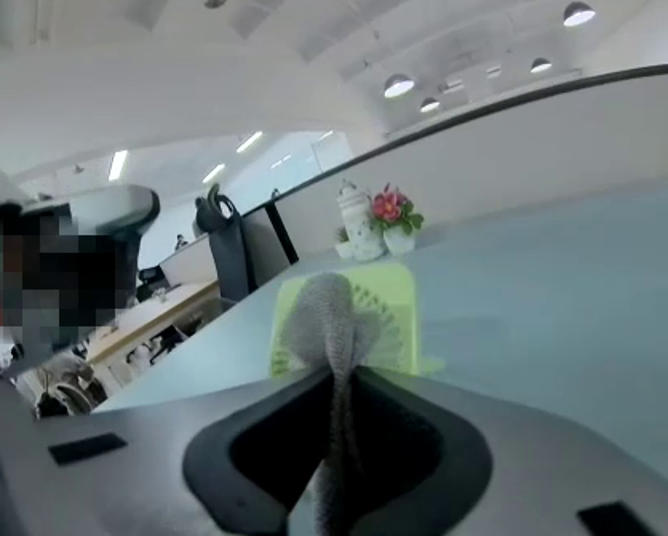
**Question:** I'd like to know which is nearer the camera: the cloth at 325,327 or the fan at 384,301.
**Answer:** cloth

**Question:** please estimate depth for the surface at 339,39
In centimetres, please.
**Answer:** 297.2

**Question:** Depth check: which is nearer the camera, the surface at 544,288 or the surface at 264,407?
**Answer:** surface at 264,407

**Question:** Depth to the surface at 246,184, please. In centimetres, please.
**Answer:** 570.9

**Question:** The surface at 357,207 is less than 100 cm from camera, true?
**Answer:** yep

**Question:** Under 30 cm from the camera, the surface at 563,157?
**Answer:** nope

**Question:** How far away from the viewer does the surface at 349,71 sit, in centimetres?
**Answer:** 390.6

